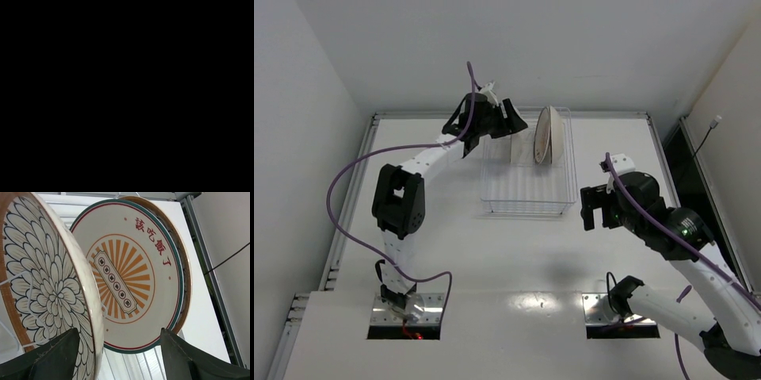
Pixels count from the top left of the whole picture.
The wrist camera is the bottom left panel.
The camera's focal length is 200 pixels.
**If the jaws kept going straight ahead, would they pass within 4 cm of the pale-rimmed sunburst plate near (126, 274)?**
no

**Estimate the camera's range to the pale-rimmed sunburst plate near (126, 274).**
27.0 cm

